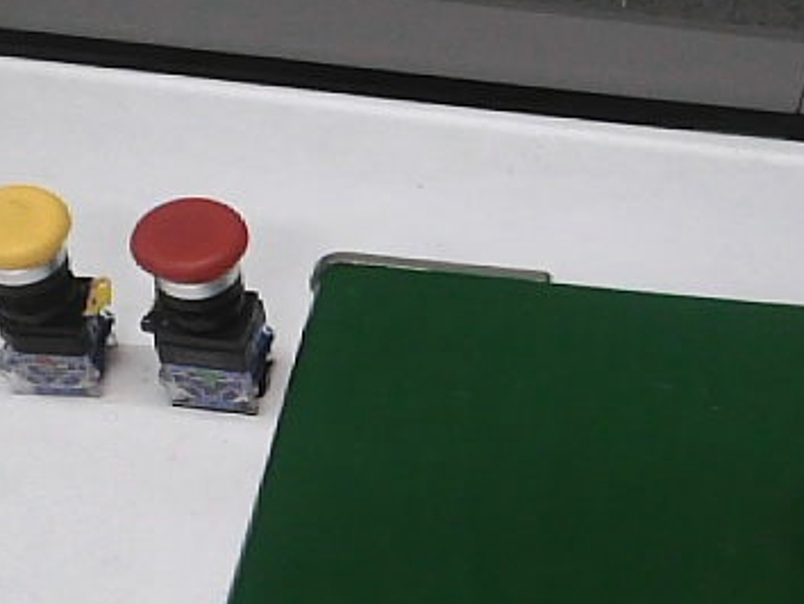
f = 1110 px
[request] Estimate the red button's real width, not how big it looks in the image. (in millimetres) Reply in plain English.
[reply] Measured across, the red button comes to 37mm.
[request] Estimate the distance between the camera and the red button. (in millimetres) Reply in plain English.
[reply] The z-distance from the camera to the red button is 368mm.
